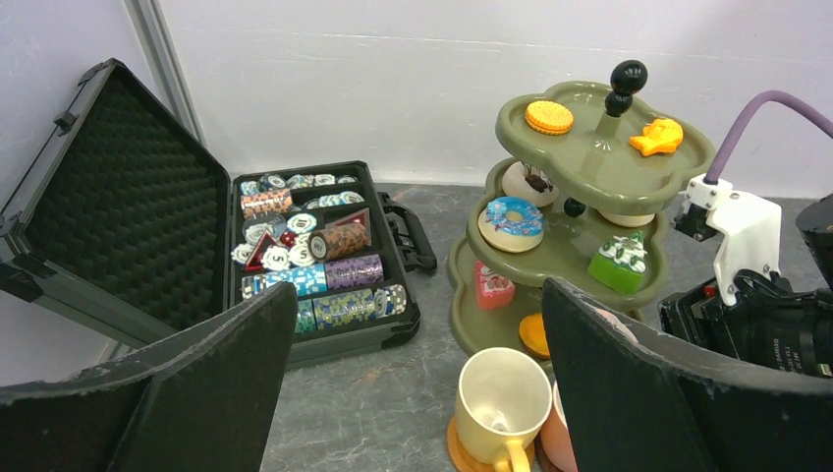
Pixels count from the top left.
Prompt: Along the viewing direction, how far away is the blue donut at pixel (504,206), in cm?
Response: ~45.3 cm

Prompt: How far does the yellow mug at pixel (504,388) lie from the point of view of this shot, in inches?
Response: ~16.1 in

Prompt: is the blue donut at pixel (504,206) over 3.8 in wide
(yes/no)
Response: No

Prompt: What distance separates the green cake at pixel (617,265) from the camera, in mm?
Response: ~408 mm

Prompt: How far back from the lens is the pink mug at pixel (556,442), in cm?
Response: ~38.4 cm

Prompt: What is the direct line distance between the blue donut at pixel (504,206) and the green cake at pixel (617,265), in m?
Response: ~0.126 m

